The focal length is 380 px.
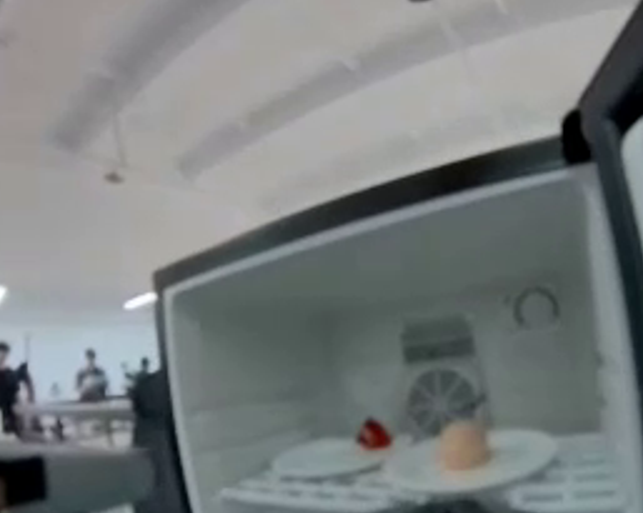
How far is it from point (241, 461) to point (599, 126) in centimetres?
40.8

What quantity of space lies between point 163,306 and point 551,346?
38.7 centimetres

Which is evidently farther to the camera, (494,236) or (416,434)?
(416,434)

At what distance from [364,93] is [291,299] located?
3.370 m

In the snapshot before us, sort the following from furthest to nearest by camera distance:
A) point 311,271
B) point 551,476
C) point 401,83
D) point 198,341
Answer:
point 401,83
point 198,341
point 311,271
point 551,476

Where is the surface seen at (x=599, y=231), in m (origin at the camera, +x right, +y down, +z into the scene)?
(0.143, -0.018, 0.164)

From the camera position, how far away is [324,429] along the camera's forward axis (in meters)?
0.466

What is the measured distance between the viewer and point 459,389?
14.69 inches

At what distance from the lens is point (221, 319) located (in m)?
0.401

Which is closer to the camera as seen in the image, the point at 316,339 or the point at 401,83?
the point at 316,339

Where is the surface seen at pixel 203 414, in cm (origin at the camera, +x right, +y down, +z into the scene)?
(-11.9, 14.5, 35.4)

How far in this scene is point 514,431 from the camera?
1.057ft

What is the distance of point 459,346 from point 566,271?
144 mm

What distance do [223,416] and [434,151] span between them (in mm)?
2976

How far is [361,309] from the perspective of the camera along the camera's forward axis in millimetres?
468

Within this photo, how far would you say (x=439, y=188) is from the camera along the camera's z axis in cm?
21.5

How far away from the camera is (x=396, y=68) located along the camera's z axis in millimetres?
3003

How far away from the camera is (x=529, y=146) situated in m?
0.187

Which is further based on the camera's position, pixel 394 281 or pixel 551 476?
pixel 394 281

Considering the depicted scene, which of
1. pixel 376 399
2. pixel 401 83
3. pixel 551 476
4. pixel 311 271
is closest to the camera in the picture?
pixel 551 476

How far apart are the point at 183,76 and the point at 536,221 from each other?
361.4cm

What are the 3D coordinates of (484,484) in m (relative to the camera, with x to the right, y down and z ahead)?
(0.103, 0.156, 0.210)

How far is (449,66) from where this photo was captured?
9.577ft
